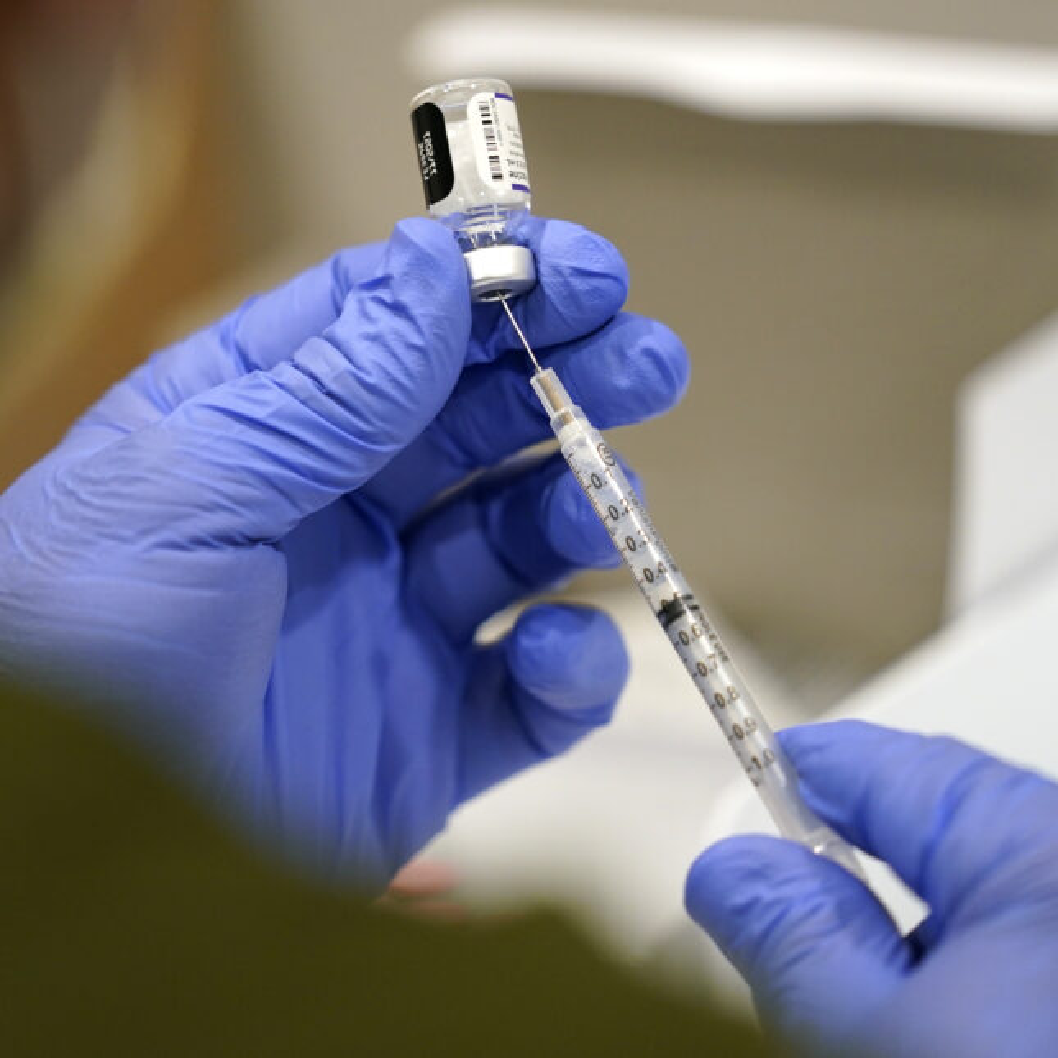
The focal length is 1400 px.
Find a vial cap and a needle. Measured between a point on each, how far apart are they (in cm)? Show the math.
Vial cap: pixel (501, 271), depth: about 22.3 cm
Needle: pixel (520, 333), depth: about 23.0 cm
Offset in the image plane: about 0.9 cm
Depth offset = 23.0 - 22.3 = 0.7 cm
Total distance = sqrt(offset in the image plane^2 + depth offset^2) = sqrt(0.9^2 + 0.7^2) = 1.1 cm
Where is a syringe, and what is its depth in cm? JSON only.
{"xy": [683, 619], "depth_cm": 22.1}
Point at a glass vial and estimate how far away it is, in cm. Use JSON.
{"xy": [478, 179], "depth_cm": 21.6}
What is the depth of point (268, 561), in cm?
22.1
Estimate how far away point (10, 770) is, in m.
0.133
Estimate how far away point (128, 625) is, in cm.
20.7
